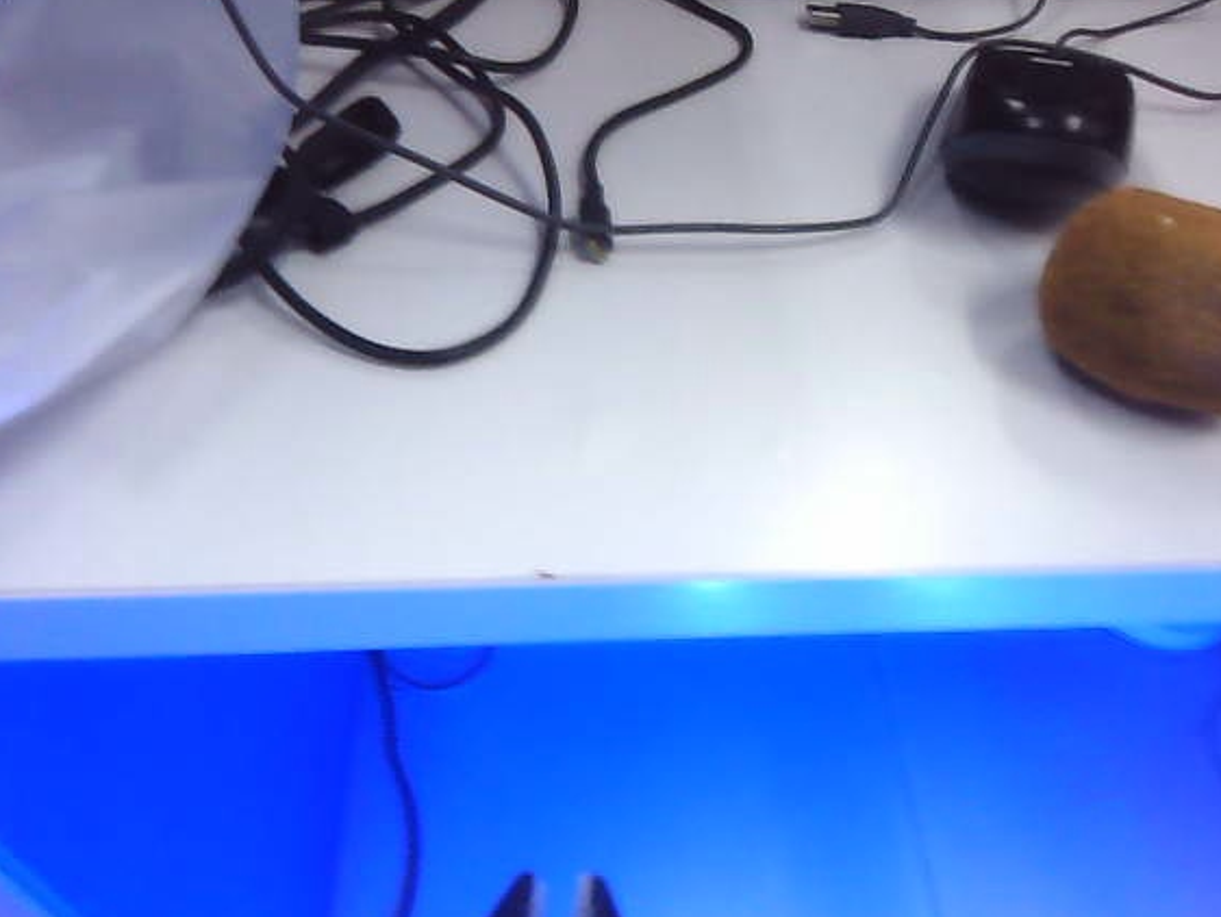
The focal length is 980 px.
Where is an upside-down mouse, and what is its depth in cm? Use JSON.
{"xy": [1039, 127], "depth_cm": 28.5}
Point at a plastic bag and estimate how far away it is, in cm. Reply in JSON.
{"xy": [94, 187], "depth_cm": 26.2}
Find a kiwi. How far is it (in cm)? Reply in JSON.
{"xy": [1182, 300], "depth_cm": 24.6}
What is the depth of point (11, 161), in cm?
26.7
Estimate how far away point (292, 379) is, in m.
0.251
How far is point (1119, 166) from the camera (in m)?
0.296
